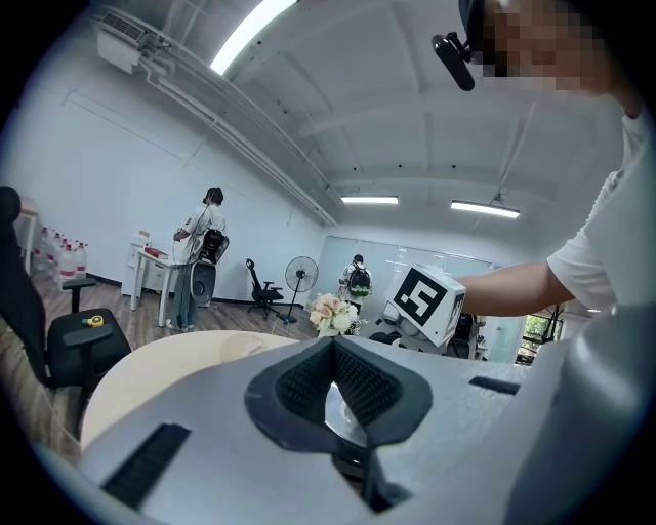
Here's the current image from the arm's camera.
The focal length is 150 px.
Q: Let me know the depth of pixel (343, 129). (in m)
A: It's roughly 2.457 m from the lens.
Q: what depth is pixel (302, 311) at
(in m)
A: Close to 4.221 m.
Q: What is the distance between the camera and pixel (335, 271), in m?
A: Approximately 4.332 m.
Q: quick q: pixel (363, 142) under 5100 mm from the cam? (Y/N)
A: Y
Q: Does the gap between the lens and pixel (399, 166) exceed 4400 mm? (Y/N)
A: N
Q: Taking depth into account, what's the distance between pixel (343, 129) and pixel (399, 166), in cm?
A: Somewhere around 139.6 cm.
